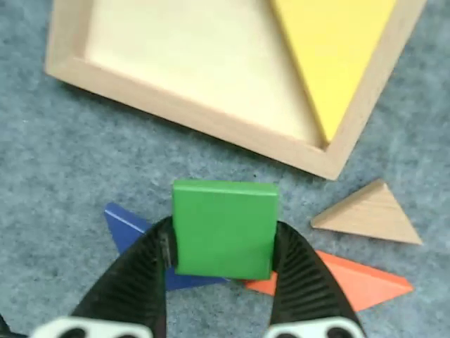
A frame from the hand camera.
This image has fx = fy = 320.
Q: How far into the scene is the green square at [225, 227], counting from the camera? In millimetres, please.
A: 115 millimetres.
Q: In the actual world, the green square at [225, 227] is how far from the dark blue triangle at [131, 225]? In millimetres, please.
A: 48 millimetres.
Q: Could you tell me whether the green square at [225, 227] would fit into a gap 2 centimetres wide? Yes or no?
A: No.
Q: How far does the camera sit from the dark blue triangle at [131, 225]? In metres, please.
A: 0.139 metres.
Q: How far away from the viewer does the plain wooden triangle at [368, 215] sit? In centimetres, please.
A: 13.2 centimetres.
